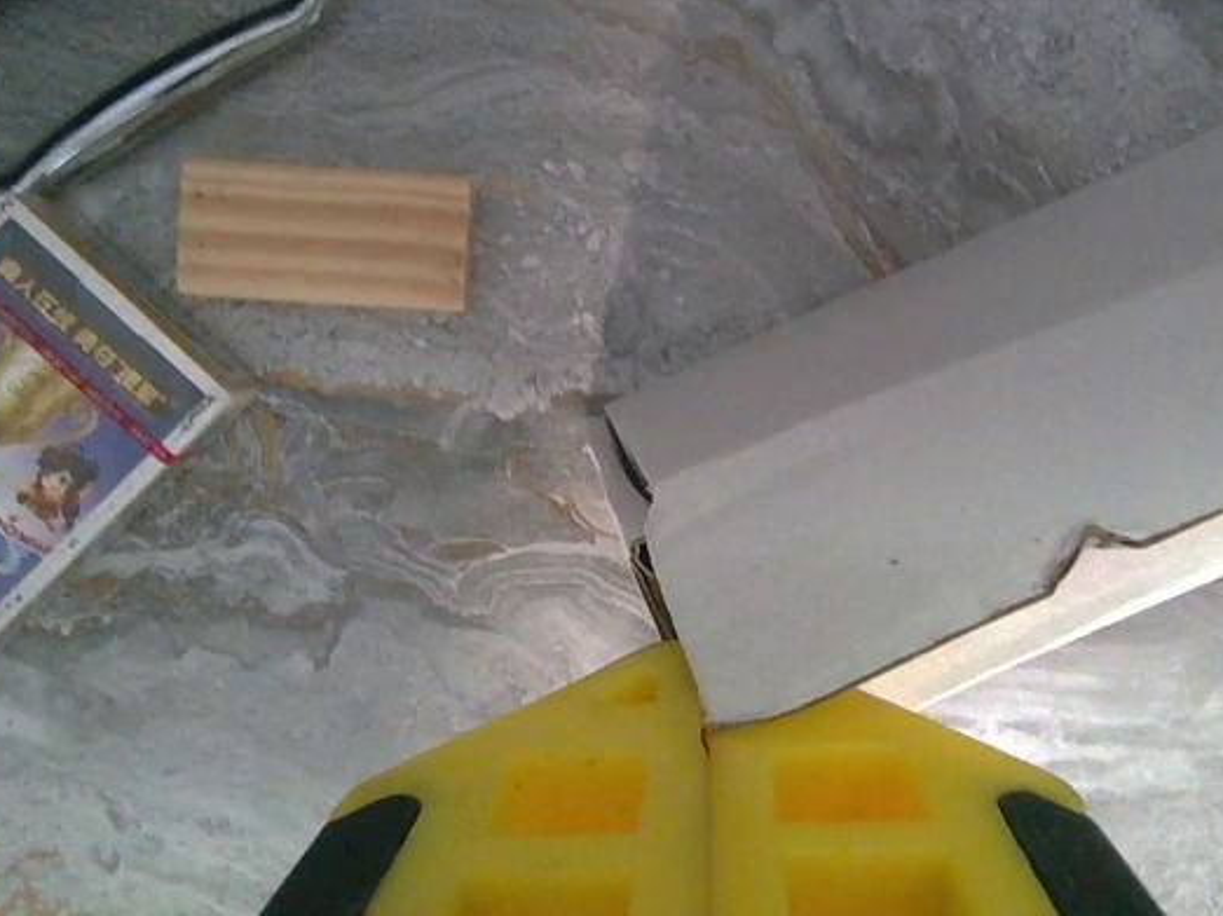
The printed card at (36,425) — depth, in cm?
about 18.5 cm

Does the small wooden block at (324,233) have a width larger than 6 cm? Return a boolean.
false

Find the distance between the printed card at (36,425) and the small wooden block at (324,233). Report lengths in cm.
about 6.9 cm

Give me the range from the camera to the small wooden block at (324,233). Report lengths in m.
about 0.195 m

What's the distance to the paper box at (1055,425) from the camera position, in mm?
about 90 mm

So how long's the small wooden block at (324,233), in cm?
about 6.1 cm

